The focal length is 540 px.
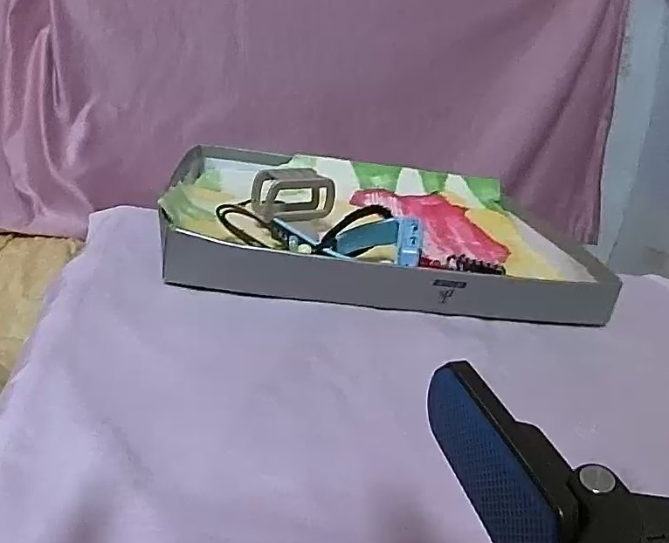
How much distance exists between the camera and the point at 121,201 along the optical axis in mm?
901

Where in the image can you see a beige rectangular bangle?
(293,197)

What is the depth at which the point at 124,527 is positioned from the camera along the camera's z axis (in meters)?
0.16

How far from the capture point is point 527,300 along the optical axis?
0.37 meters

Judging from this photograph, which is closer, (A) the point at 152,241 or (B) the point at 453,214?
(A) the point at 152,241

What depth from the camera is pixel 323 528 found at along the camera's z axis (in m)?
0.19

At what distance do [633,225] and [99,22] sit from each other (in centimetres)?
154.4

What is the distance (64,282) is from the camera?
0.29 metres

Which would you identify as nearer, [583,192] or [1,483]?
[1,483]

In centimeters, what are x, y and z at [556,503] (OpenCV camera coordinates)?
(3.5, 3.5, 7.2)

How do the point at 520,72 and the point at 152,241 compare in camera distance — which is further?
the point at 520,72

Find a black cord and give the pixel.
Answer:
(242, 219)

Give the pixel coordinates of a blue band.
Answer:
[375, 237]

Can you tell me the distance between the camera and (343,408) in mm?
254

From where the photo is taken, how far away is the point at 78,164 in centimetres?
84.3

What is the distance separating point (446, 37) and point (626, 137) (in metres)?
0.70

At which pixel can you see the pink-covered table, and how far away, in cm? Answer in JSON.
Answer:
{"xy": [257, 459], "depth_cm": 21.0}

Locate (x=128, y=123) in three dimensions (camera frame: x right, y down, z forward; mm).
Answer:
(-394, -287, 958)

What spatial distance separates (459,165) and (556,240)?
750 millimetres

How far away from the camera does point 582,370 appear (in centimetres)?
33.2

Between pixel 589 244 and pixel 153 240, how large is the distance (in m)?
1.35

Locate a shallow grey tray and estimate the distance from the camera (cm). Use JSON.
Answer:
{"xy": [382, 289], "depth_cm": 34.1}
